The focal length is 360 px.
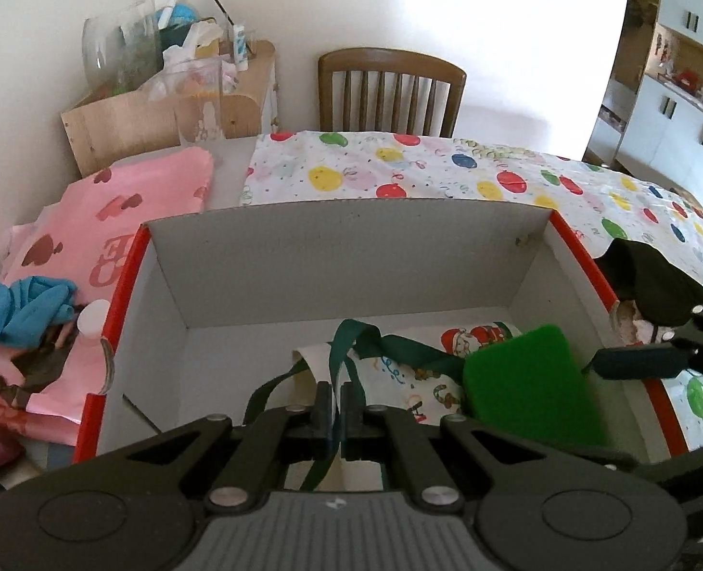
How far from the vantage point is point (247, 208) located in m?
0.201

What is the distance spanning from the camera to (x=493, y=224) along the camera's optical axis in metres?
0.231

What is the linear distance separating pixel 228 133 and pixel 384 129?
744 millimetres

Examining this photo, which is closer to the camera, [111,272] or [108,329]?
[108,329]

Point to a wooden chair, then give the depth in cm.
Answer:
[392, 60], 93.9 cm

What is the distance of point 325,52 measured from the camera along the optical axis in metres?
0.929

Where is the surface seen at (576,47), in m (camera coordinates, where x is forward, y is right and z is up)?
(0.915, 0.832, 0.884)

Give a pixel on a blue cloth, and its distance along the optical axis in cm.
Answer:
(26, 311), 21.3 cm

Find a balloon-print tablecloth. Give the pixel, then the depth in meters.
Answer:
(435, 171), 0.451 meters

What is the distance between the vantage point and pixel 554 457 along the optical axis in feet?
0.210

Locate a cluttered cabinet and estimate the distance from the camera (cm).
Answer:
(171,95), 36.6 cm

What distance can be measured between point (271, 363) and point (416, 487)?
0.671 feet

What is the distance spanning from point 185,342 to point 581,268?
28.6 cm

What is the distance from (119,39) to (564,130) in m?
1.492

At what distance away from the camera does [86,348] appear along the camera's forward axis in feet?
0.746

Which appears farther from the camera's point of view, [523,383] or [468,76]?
[468,76]

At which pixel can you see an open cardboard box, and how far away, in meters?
(339, 253), 0.234 meters

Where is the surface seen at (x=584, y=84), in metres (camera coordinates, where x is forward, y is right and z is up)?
(1.027, 0.916, 0.796)

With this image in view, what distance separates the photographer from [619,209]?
0.456m

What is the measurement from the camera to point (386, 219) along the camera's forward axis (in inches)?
8.68

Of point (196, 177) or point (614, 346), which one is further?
point (196, 177)

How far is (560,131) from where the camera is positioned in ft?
3.917

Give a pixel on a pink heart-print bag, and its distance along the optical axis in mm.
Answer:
[98,234], 322 mm
